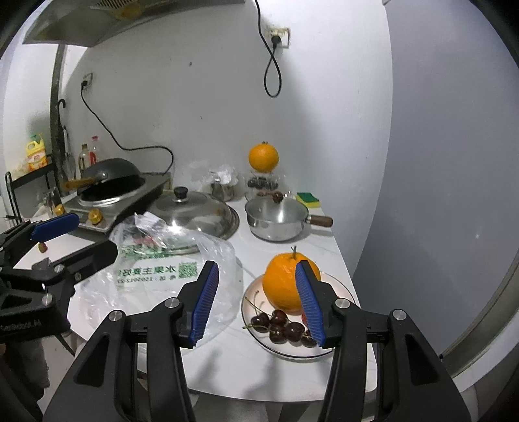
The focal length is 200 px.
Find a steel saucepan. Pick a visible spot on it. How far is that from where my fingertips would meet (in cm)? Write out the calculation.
Where the fingertips would meet: pixel (258, 267), depth ≈ 12.9 cm
Steel saucepan: pixel (263, 213), depth ≈ 53.3 cm
Forward = object depth − fingertip depth = 53.3 − 12.9 = 40.4 cm
Right of the fingertips ≈ 1.9 cm
Down from the fingertips ≈ -3.4 cm
Distance = √(forward² + right² + down²) = √(40.4² + 1.9² + (-3.4)²) = 40.6 cm
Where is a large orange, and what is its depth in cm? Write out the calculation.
Position in the image: (263, 157)
Edge pixels: (252, 148), (275, 167)
Span in pixels = √((275 − 252)² + (167 − 148)²) = 30 px
Real span ≈ 9.1 cm
Distance from the camera = focal length × real span ÷ span in pixels = 200 × 9.1 ÷ 30 = 60.7 cm
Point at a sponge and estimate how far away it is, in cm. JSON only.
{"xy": [314, 203], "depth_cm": 68.4}
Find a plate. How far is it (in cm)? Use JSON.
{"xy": [294, 351], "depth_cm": 22.5}
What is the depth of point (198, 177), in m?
0.787
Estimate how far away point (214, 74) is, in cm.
60.9
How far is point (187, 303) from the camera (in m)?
0.078
